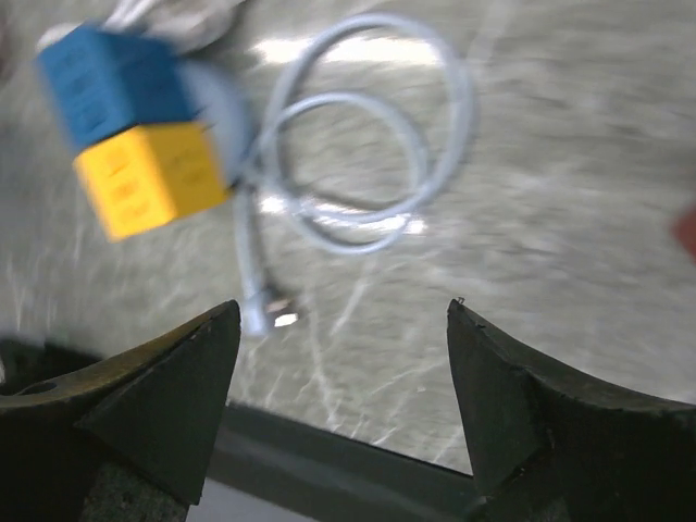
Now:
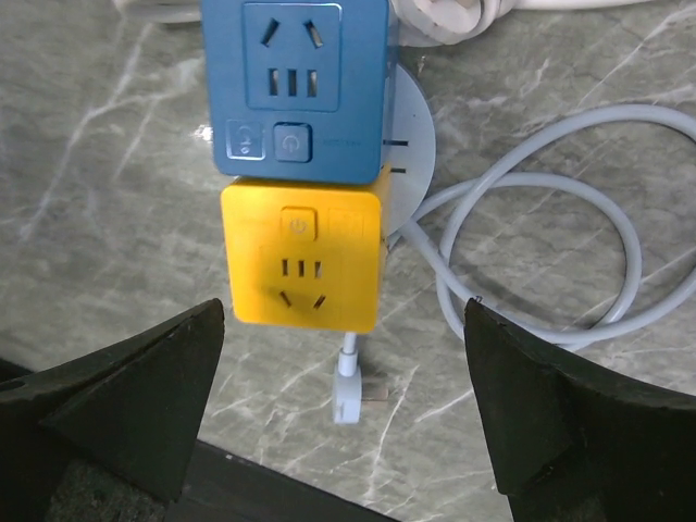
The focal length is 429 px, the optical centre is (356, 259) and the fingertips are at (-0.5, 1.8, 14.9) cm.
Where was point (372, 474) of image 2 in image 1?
[325, 396]
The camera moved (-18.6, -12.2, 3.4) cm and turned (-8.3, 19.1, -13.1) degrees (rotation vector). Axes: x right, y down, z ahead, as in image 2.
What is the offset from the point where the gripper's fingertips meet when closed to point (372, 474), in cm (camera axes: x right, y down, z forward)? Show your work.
Match in image 1: (325, 396)
Lens distortion: small
With the camera's turn undone = (325, 396) rotated by (8.3, -19.1, 13.1) degrees = (151, 312)
Shift in x = 151 - 372 = -221 px
Pixels from centre = 151 - 356 = -205 px
Depth = (focal length * move right - pixels from centre * move ahead) / shift = (429 * (-18.6) - (-205) * 3.4) / (-221) = (-7979.4 - (-697)) / (-221) = -7282.4 / (-221) = 33.0 cm
Right of the camera ~ 1.3 cm
Down from the camera ~ 16.8 cm
Offset = (right, down, depth) - fingertips = (1.3, 16.8, 33.0) - (-0.5, 1.8, 14.9) = (1.8, 15.0, 18.1) cm
Between the fingers? no
